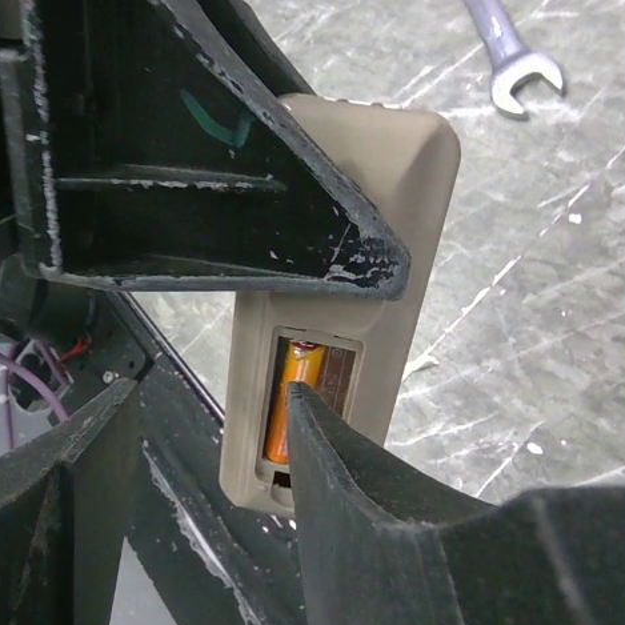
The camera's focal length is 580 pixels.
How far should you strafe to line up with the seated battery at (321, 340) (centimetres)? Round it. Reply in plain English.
The left/right displacement of the seated battery at (321, 340) relative to the tool tip is 3 cm to the right.
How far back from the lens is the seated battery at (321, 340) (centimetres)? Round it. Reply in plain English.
The depth of the seated battery at (321, 340) is 15 cm.
